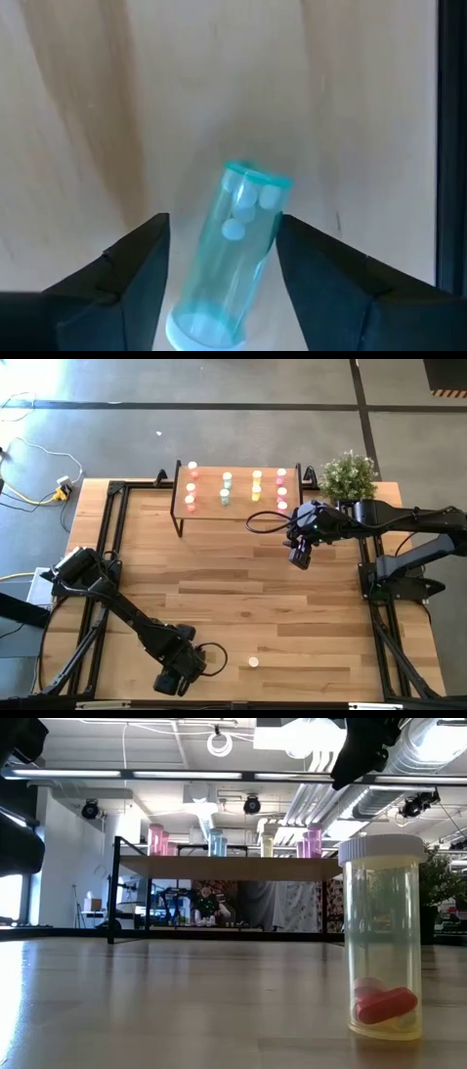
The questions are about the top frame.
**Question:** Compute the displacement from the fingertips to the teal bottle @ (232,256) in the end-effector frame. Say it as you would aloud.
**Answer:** zero centimetres right, then zero centimetres down, then one centimetre back

